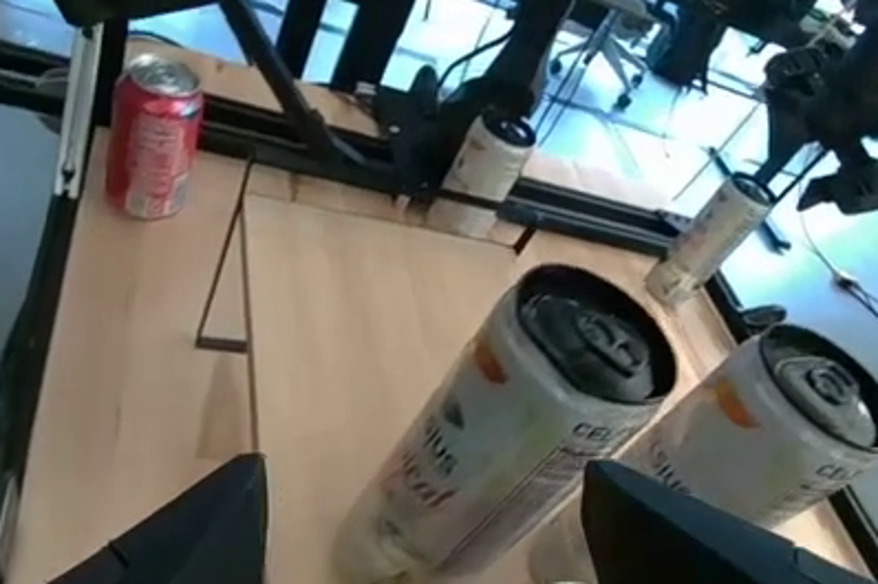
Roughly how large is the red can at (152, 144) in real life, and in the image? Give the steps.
True span ~ 12.4 cm
Edges: (142, 216), (164, 59)
Apparent span = sqrt((164 - 142)**2 + (216 - 59)**2) = 159 px
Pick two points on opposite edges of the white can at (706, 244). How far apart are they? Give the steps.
True span ~ 16.1 cm
Edges: (660, 299), (759, 183)
Apparent span = sqrt((759 - 660)**2 + (299 - 183)**2) = 153 px
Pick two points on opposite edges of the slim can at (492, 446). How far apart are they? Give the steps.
True span ~ 5.3 cm
Edges: (437, 391), (554, 508)
Apparent span = sqrt((554 - 437)**2 + (508 - 391)**2) = 165 px
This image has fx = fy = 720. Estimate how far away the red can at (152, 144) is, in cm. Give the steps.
Depth = focal length * true span / apparent span = 720 * 12.4 / 159 = 56.2 cm
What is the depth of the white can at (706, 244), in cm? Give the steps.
Depth = focal length * true span / apparent span = 720 * 16.1 / 153 = 75.8 cm
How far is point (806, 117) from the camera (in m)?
0.647
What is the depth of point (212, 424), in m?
0.504
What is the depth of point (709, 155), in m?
3.579
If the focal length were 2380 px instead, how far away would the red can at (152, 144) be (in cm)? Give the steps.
Depth = focal length * true span / apparent span = 2380 * 12.4 / 159 = 185.6 cm
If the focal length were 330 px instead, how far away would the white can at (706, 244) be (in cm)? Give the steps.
Depth = focal length * true span / apparent span = 330 * 16.1 / 153 = 34.7 cm
